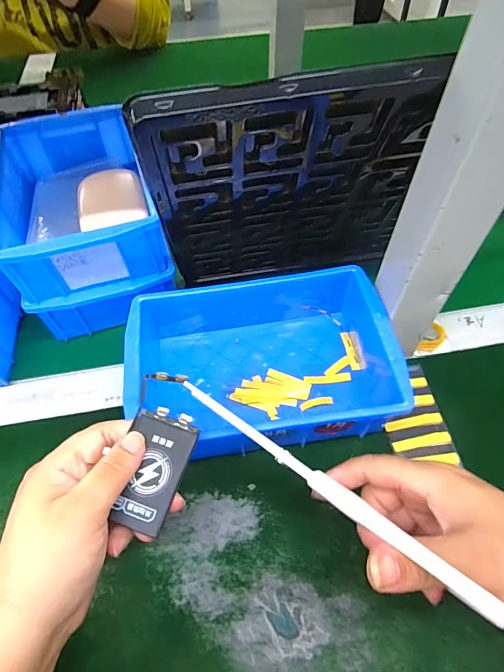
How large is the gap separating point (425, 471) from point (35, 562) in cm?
20.1

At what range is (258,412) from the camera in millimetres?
333

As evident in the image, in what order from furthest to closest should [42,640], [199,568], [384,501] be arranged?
[199,568] > [384,501] > [42,640]

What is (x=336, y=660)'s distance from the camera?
24.9cm

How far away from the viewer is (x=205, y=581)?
273mm

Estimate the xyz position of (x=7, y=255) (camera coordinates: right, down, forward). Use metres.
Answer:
(-0.177, -0.059, 0.286)

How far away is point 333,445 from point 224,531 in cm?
10.7

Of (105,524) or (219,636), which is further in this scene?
(219,636)

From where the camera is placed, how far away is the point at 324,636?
0.837 ft

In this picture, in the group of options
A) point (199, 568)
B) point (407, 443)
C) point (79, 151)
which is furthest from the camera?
point (79, 151)

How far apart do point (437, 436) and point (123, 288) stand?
291mm

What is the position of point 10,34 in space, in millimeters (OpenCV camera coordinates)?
(-467, -582, 758)

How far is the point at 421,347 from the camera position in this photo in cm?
37.0

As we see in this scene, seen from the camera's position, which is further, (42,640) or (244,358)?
(244,358)

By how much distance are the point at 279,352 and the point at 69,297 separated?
190 millimetres

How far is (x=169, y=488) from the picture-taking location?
0.235 meters

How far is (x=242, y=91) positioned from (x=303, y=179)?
0.089m

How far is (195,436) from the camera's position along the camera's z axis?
0.249 m

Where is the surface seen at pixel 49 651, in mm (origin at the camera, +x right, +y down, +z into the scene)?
(-98, 153, 195)

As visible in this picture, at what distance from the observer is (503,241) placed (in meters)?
1.477

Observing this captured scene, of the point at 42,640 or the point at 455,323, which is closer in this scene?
the point at 42,640

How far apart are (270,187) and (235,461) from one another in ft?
0.677

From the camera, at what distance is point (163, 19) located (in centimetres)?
73.1
